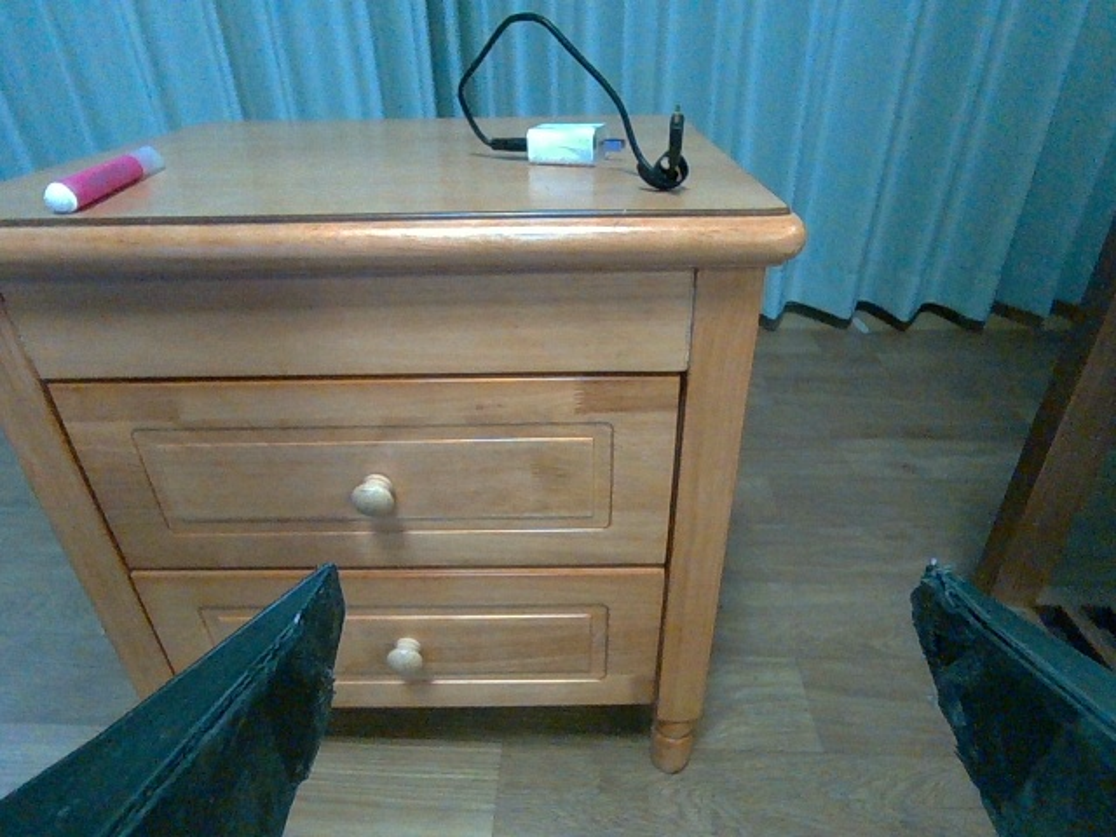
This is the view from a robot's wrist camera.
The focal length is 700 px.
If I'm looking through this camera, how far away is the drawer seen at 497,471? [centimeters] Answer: approximately 43.6 centimeters
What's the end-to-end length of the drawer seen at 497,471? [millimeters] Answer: approximately 370 millimeters
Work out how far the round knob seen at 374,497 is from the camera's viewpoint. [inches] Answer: approximately 16.7 inches
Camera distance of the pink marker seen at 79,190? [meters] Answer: approximately 0.365 meters
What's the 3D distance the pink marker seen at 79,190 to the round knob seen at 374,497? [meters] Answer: approximately 0.229 meters
